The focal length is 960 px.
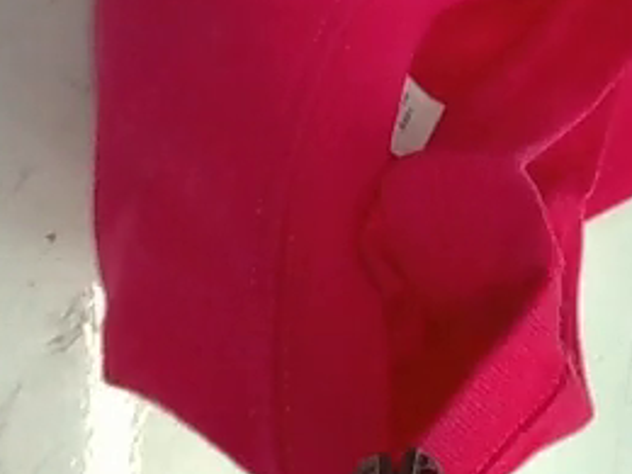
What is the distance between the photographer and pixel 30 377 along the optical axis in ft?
0.819

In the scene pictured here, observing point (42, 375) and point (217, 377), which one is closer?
point (217, 377)

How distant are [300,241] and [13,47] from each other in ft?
0.266

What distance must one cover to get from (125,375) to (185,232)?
38mm

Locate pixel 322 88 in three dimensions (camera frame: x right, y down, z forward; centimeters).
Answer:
(0.2, -3.7, 25.1)

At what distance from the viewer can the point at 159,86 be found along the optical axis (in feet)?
0.795

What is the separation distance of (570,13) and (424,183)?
80 millimetres

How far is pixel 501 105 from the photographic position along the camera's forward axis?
0.929 ft

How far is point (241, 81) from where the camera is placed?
0.244 m

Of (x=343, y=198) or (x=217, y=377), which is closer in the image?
(x=217, y=377)

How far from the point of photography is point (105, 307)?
0.785 ft

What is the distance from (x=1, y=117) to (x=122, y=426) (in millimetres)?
86

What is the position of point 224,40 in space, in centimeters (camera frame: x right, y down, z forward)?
(-2.2, -4.7, 24.3)

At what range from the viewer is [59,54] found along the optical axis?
24.4 cm

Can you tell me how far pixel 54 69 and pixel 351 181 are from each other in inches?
3.04

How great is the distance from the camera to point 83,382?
0.842ft

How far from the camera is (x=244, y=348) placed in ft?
0.752

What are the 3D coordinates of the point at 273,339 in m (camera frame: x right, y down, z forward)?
(-0.010, 0.025, 0.230)

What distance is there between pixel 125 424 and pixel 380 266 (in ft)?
0.275

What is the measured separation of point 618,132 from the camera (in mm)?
323
